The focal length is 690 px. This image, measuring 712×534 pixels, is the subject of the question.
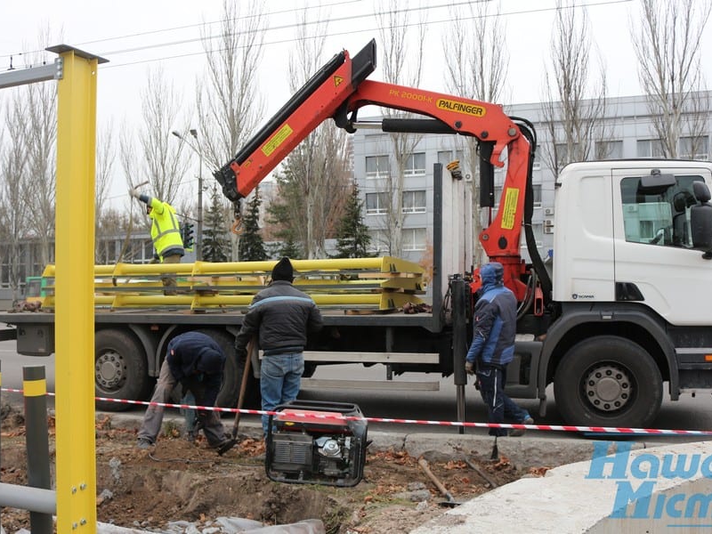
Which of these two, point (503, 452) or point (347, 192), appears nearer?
point (503, 452)

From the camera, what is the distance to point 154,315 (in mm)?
8377

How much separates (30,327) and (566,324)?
6585 mm

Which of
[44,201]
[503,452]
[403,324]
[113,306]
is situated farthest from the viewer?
[44,201]

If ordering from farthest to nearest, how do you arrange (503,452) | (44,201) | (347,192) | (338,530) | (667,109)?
(347,192) → (44,201) → (667,109) → (503,452) → (338,530)

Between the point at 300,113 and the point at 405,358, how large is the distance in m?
3.13

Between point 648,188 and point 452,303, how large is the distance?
2245 mm

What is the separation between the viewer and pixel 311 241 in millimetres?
31241

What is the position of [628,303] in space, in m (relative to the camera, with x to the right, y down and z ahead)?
(2.70, 0.36, 6.80)

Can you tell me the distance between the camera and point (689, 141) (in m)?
32.8

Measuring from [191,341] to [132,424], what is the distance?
1.83 meters

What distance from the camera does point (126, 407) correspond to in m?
8.40

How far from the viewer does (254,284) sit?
818 cm

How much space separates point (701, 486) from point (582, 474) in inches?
30.1

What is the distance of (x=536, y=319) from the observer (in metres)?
7.44

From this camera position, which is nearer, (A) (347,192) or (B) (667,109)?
(B) (667,109)

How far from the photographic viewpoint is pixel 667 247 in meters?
6.73

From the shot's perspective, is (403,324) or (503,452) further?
(403,324)

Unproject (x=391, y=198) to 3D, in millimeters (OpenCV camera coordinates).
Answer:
(1623, -3182, 31782)

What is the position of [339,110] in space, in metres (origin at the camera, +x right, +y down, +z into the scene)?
(-0.20, -1.86, 8.22)

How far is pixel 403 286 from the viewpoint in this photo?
8.22m

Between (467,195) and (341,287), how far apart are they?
7.52ft

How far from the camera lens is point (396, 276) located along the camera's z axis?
25.8 ft
